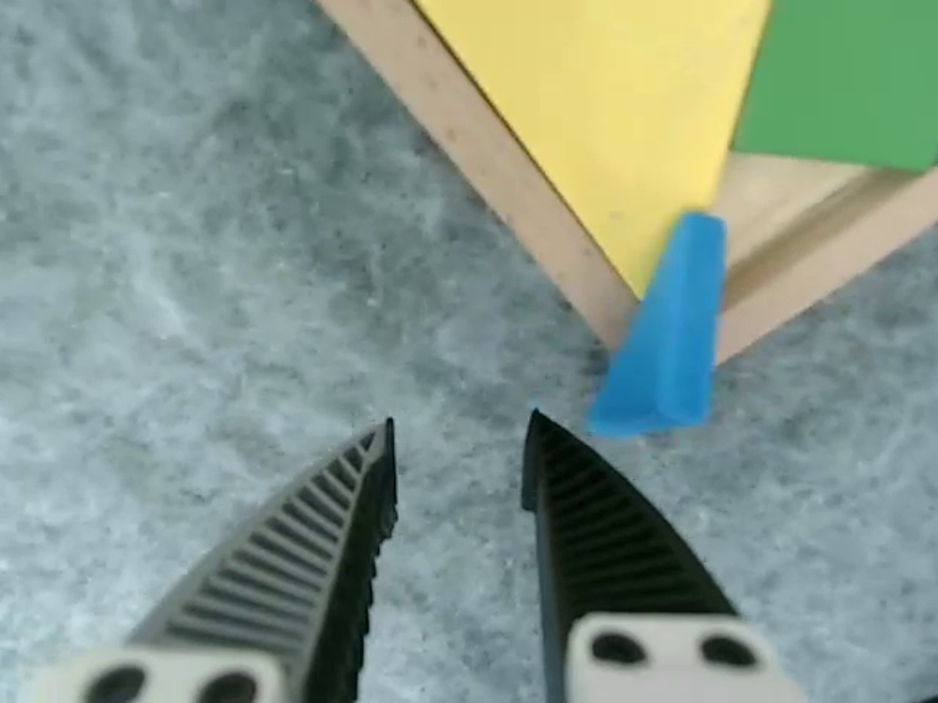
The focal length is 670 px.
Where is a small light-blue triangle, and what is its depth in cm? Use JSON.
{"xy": [676, 402], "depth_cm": 10.3}
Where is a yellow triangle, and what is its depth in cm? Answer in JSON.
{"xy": [620, 91], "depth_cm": 9.4}
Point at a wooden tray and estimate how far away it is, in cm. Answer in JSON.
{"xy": [812, 223], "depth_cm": 10.7}
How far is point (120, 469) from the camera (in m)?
0.145
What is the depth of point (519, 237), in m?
0.104
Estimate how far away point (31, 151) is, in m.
0.110
